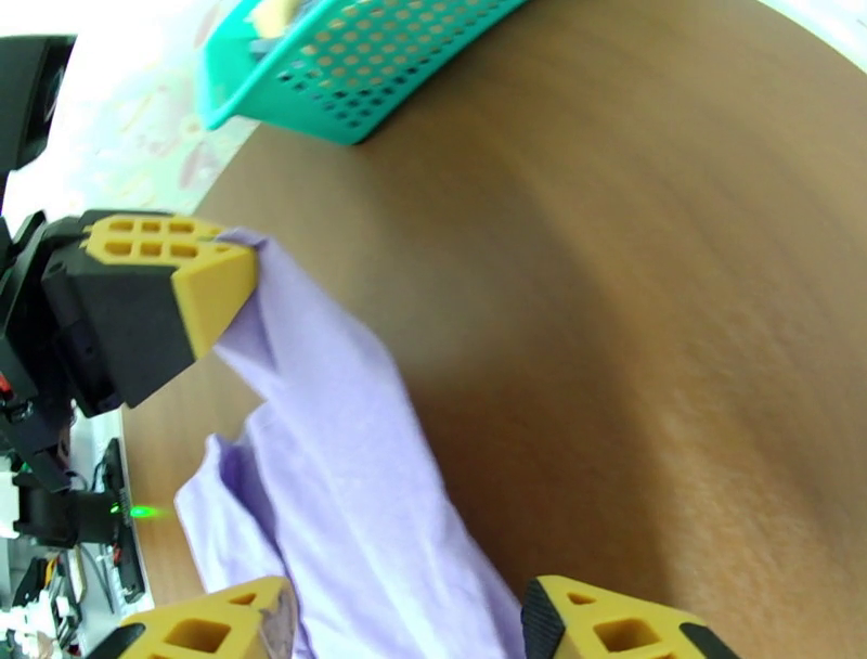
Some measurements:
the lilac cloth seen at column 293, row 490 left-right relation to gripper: left
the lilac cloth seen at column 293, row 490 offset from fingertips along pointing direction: 13.3 centimetres
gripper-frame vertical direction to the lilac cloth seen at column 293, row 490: down
